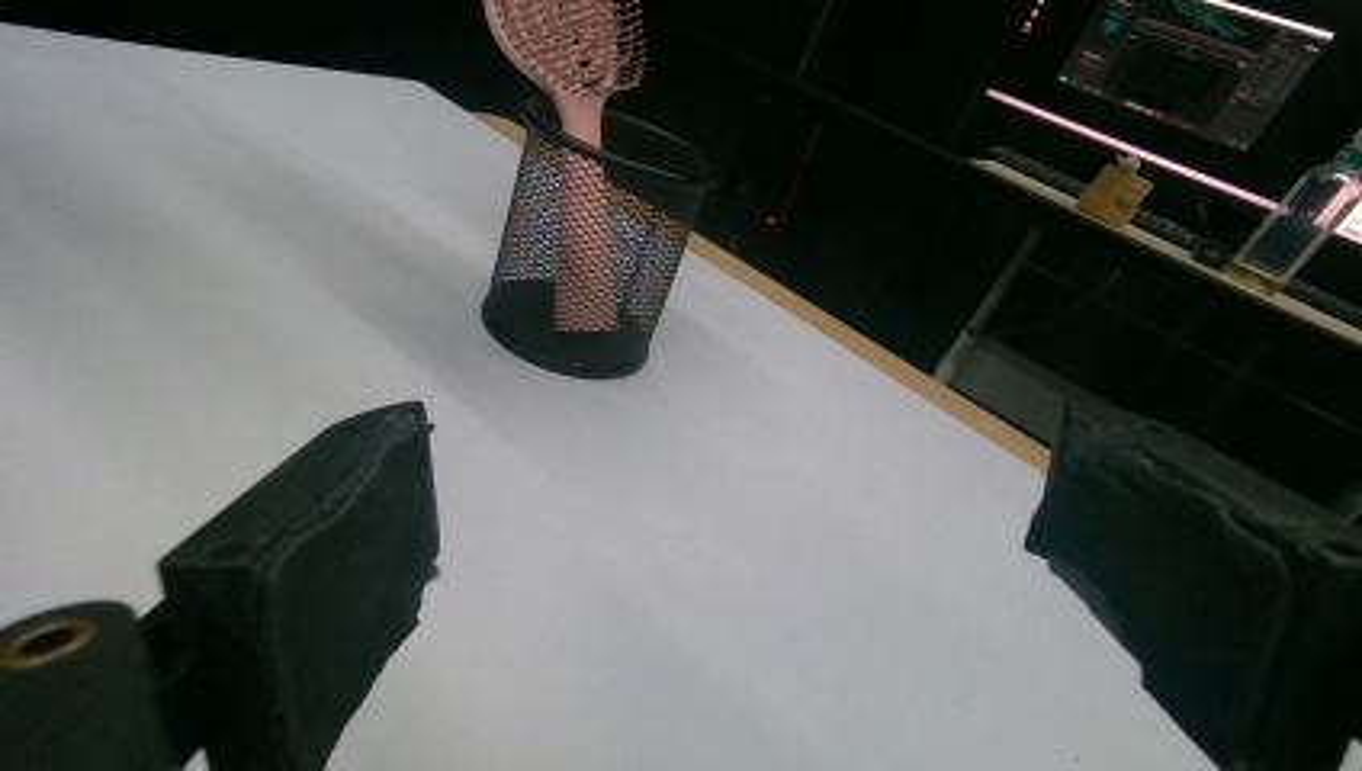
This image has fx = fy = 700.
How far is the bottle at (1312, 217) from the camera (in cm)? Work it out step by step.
Actual size ≈ 7.7 cm
Edge pixels: (1289, 196), (1329, 233)
Size in the image = sqrt((1329 - 1289)^2 + (233 - 196)^2) = 54 px
Distance = focal length * actual size / size in the image = 700 * 7.7 / 54 = 99.8 cm
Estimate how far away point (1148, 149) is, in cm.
136.5
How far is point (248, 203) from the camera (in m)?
0.337
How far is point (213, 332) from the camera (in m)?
0.251
